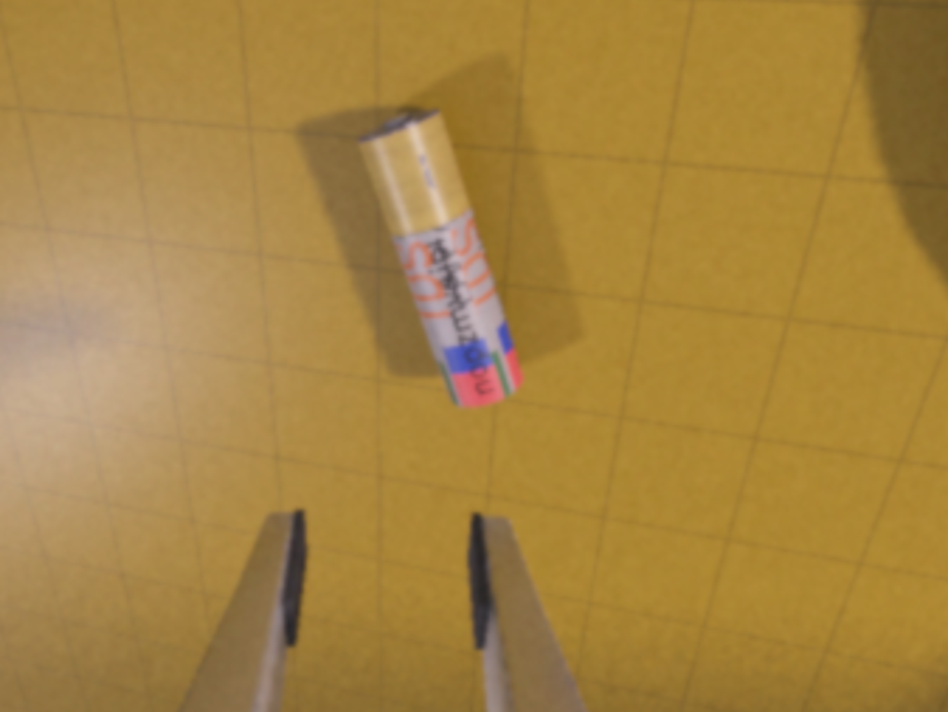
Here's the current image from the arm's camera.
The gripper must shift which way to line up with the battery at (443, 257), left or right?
right
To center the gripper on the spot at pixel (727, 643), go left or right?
right
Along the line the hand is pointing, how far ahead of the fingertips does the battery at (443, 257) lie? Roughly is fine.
7 cm
